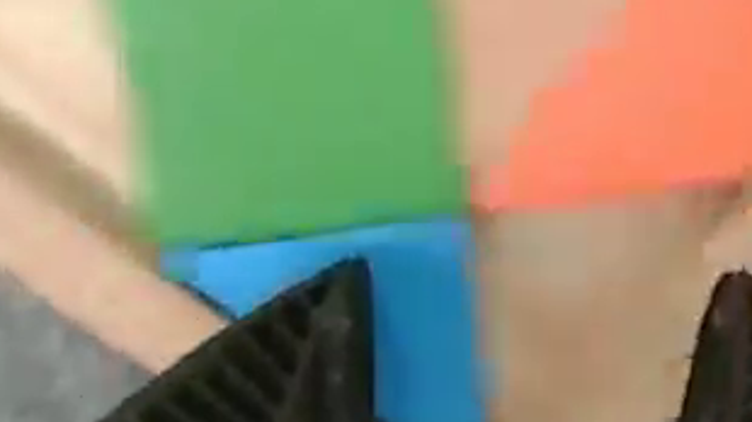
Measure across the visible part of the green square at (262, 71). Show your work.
Real size ≈ 3.4 cm
Opposite edges: (133, 91), (442, 44)
Apparent size = √((442 − 133)² + (91 − 44)²) = 313 px
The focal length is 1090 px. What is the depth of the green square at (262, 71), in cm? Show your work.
Distance from the camera = focal length × real size ÷ apparent size = 1090 × 3.4 ÷ 313 = 11.8 cm
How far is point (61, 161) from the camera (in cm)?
12.3
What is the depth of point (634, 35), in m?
0.124
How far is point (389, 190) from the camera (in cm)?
12.4
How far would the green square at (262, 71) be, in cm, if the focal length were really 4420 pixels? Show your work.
Distance from the camera = focal length × real size ÷ apparent size = 4420 × 3.4 ÷ 313 = 48.0 cm
